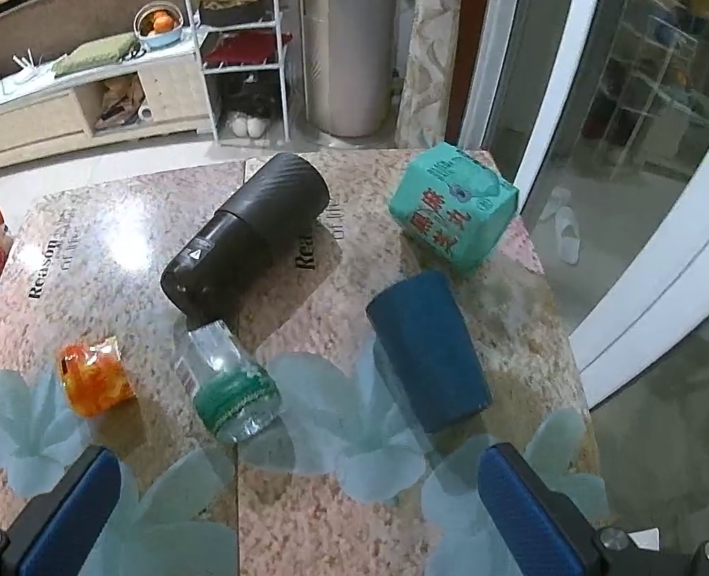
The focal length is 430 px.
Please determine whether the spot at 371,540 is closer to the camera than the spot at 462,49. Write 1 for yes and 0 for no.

1

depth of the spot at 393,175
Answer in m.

The spot at 393,175 sits about 0.50m away.

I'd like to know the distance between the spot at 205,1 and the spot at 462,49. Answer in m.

Estimated: 0.94m.

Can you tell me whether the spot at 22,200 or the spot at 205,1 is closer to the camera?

That would be the spot at 205,1.

